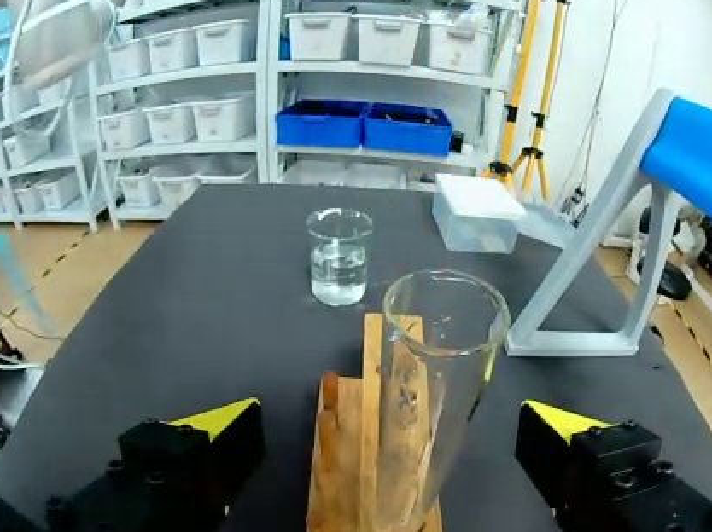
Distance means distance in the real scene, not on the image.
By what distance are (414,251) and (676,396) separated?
37.4cm

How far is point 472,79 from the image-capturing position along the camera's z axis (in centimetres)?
145.0

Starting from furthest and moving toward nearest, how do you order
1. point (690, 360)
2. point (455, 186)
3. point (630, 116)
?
1. point (630, 116)
2. point (690, 360)
3. point (455, 186)

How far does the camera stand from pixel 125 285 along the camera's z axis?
0.39 meters

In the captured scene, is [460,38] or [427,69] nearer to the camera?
[460,38]

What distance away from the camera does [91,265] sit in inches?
68.26

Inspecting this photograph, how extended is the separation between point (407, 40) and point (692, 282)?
6.841ft

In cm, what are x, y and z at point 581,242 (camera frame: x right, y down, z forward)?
(18.1, -2.0, 25.1)

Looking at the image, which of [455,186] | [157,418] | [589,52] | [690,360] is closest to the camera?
[157,418]

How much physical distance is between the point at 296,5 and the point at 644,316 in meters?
2.09

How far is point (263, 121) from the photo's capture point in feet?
5.47

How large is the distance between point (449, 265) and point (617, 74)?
245.8 cm

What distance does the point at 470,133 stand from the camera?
211.4 centimetres

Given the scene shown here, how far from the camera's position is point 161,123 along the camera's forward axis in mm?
1699

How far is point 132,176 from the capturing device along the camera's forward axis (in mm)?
1907

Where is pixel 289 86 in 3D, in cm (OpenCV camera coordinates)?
(-41.3, -106.1, 192.2)

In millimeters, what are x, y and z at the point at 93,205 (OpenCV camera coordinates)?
(-1876, -439, 2030)

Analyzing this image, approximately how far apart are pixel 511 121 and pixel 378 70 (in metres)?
0.65

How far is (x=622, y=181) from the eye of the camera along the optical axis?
0.696ft

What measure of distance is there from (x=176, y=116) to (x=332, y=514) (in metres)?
2.03

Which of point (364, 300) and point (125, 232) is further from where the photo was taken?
point (125, 232)

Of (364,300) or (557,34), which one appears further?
(557,34)

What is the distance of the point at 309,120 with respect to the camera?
1.59 metres
